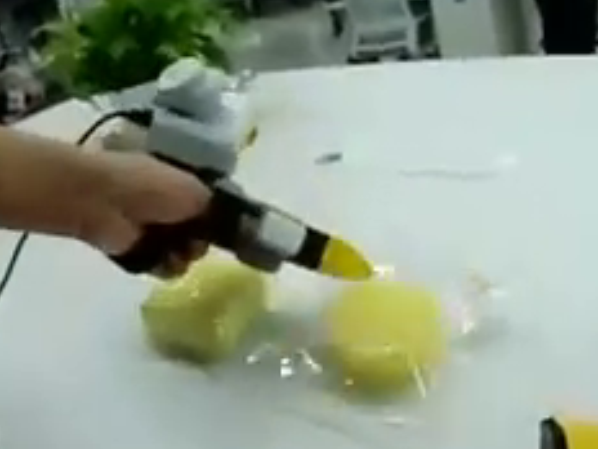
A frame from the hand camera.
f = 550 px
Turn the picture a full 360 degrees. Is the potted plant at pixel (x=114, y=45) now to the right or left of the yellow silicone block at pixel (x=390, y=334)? Left
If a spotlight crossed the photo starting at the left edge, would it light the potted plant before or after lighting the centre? Before
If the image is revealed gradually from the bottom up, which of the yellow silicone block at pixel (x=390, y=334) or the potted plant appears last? The potted plant
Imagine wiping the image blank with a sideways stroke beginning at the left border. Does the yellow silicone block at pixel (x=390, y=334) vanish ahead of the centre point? No
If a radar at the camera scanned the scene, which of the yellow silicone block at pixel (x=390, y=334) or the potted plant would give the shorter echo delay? The yellow silicone block
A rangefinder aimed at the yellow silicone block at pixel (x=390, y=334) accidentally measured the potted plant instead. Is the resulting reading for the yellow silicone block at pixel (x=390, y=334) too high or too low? Too high
